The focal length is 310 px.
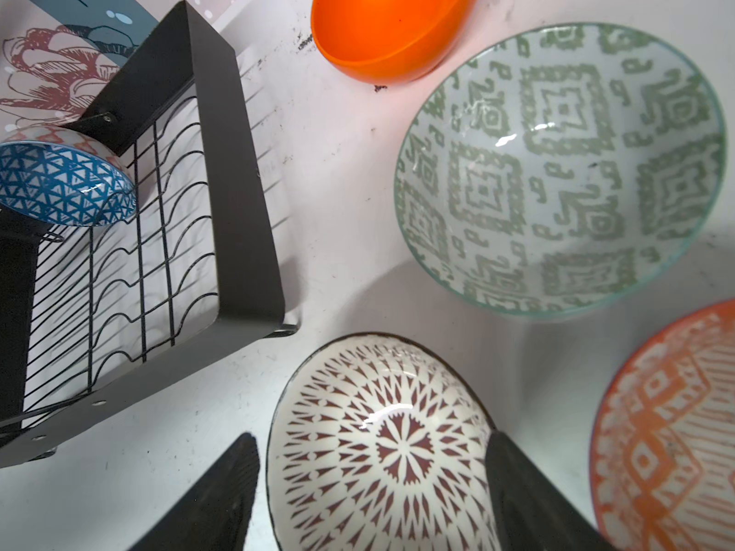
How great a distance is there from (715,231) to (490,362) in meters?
0.12

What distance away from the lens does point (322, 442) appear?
172 mm

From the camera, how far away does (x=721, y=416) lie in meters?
0.12

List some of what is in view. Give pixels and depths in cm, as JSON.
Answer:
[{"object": "dish rack", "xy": [240, 191], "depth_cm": 21.8}, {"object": "red-orange bowl", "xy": [707, 430], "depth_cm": 12.0}, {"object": "white lattice bowl", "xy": [364, 405], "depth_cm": 18.1}]

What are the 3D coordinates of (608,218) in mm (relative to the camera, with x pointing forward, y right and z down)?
(143, 114, -25)

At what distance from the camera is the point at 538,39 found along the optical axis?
13.7 centimetres

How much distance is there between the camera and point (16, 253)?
16.64 inches

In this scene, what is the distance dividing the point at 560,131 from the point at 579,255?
6.3cm

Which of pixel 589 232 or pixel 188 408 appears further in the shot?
pixel 188 408

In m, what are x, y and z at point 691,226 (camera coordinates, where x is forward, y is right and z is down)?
(0.100, 0.107, -0.015)

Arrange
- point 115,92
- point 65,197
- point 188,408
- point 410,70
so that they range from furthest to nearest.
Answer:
point 65,197 → point 115,92 → point 188,408 → point 410,70

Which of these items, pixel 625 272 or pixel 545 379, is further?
pixel 545 379

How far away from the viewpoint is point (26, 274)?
0.42m

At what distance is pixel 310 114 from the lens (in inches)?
10.71

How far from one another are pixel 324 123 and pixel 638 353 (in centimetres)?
25.1

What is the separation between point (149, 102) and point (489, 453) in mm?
426

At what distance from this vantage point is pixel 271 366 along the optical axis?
9.52 inches

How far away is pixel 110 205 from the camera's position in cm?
35.8
